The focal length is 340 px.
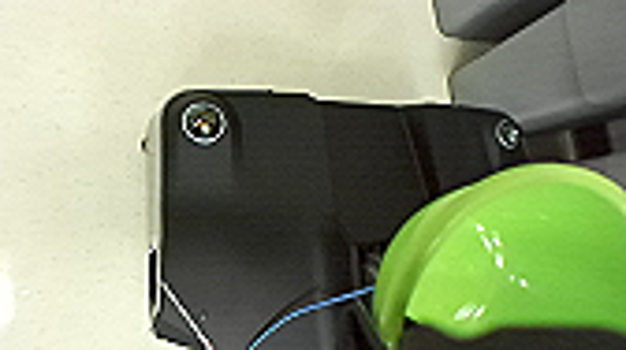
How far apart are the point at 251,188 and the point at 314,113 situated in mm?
147

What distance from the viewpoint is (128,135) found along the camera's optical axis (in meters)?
0.685

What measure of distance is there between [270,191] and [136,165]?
1.246 feet

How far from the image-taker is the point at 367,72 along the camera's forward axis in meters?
0.905

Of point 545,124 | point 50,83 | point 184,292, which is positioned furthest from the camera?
point 545,124

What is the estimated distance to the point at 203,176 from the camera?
431 mm

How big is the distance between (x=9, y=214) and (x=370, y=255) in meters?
0.647

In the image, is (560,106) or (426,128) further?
(560,106)

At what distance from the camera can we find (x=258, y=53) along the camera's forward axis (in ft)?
2.645

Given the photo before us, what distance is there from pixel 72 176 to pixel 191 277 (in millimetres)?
417

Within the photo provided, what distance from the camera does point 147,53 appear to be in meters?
0.720

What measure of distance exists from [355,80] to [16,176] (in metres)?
0.754

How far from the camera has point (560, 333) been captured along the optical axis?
0.106 m

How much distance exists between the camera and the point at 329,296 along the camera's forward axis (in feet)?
1.388

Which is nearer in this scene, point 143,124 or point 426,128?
point 426,128

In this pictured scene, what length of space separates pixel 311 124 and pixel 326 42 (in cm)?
46.9

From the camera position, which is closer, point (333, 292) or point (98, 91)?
point (333, 292)

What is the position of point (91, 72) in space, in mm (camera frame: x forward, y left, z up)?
(683, 449, 208)

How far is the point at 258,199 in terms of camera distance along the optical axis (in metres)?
0.443

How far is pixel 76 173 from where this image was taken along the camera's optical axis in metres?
0.648

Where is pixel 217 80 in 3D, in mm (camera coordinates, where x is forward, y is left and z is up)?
(762, 214, 215)

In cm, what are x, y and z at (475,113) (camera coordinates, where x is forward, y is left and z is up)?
(62.6, -30.0, 11.4)

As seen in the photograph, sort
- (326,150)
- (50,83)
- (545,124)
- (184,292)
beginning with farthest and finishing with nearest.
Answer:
(545,124) > (50,83) > (326,150) > (184,292)
